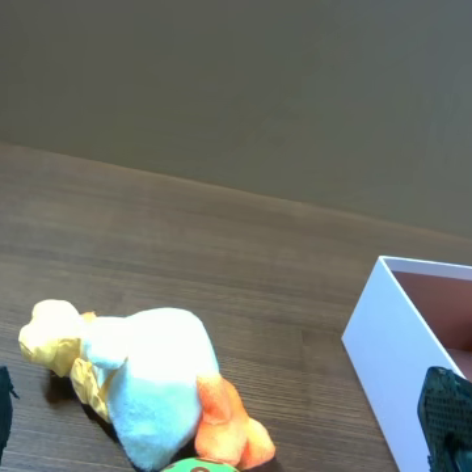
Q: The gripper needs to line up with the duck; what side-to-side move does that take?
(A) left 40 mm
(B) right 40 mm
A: A
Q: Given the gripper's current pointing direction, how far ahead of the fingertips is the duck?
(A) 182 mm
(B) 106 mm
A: B
